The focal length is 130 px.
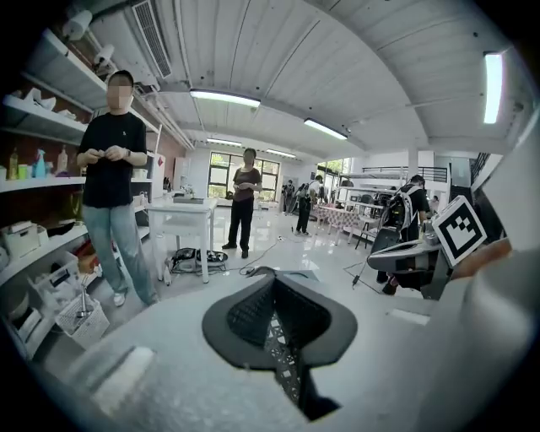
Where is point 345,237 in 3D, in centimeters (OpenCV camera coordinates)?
(206.8, 69.8, 323.8)

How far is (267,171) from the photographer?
16.969 feet

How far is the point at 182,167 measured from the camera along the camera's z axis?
3.88 m

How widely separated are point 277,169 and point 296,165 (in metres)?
0.86

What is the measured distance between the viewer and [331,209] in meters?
2.82

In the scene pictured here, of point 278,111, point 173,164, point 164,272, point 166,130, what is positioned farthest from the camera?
point 173,164

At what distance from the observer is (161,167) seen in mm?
2001

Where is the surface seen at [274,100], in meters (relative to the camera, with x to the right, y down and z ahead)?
(0.063, -2.283, 2.100)

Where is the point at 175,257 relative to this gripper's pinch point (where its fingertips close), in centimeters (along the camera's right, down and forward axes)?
(-117.1, 49.8, 117.9)

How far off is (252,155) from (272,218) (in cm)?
311.8

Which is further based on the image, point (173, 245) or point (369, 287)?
point (173, 245)

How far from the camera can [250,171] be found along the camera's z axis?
67.31 inches

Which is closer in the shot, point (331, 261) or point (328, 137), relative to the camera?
point (331, 261)

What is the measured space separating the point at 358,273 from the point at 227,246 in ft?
6.87

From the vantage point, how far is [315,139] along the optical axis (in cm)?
362.2

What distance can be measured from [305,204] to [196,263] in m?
2.68

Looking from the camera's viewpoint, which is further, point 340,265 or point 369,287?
point 340,265

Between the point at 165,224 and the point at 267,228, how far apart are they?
8.194 feet

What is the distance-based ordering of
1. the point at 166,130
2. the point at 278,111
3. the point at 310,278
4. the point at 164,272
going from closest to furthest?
the point at 310,278 < the point at 164,272 < the point at 278,111 < the point at 166,130

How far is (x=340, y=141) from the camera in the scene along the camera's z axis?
3.32 meters

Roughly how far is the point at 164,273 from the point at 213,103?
3350 millimetres

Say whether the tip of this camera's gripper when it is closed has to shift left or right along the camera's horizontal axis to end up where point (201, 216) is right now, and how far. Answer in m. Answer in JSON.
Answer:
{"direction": "left", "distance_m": 0.636}

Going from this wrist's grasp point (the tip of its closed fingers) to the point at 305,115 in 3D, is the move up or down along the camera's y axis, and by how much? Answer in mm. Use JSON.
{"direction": "up", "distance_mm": 2218}

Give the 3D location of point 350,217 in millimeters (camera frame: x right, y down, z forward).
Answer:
(1816, 107, 2654)

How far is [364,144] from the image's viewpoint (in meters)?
3.13

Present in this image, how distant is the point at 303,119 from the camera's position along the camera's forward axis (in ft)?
7.79

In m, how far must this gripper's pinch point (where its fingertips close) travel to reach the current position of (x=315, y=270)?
1.83
